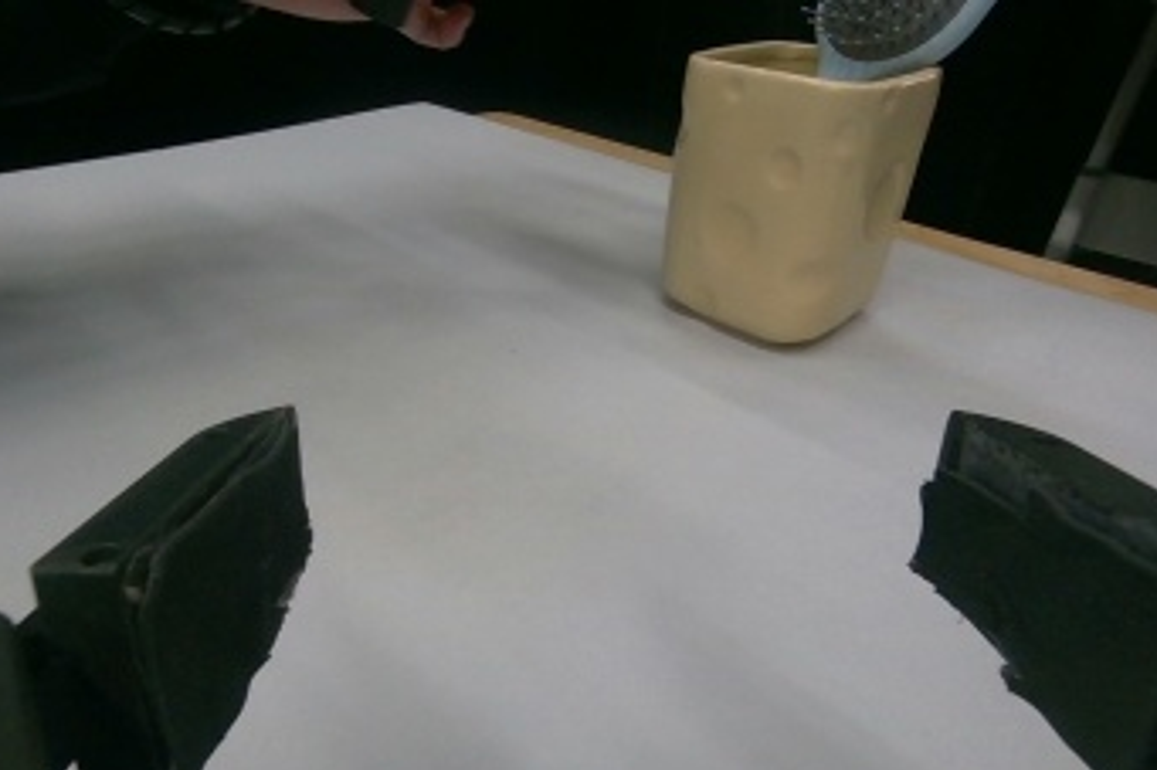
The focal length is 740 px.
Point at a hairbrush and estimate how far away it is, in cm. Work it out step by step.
Pixel: (887, 39)
Opposite edges: (819, 40), (961, 40)
Size in pixels = 961 - 819 = 142 px
Physical size: about 5.6 cm
Distance = focal length * physical size / size in pixels = 740 * 5.6 / 142 = 29.2 cm
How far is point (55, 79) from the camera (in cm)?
29.3
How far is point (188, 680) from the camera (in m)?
0.070
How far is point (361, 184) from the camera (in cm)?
49.0
